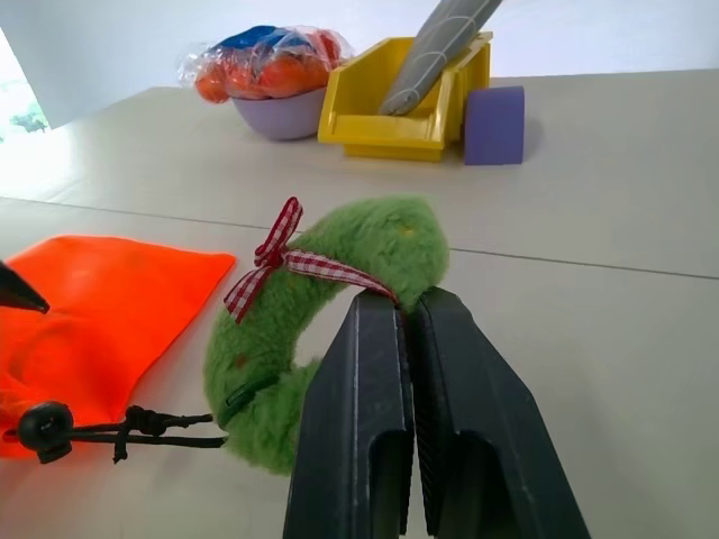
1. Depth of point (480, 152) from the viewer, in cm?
39.8 cm
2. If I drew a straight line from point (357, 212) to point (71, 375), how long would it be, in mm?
205 mm
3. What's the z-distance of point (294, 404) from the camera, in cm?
9.9 cm
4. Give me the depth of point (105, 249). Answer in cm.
32.2 cm
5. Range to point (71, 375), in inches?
8.9 in
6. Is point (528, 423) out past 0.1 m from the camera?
No
